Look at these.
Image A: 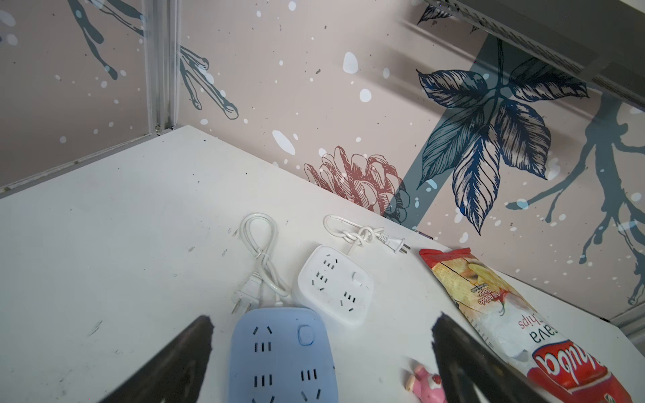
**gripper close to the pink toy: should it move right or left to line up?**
right

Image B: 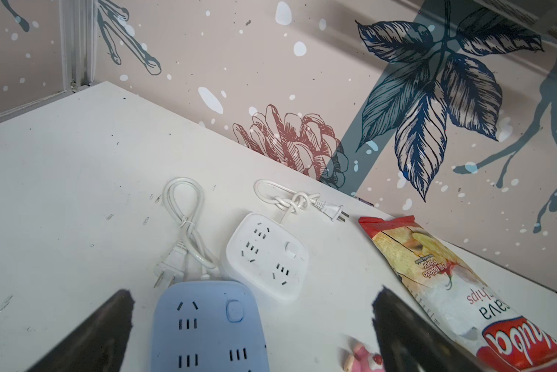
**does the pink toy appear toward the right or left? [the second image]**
right

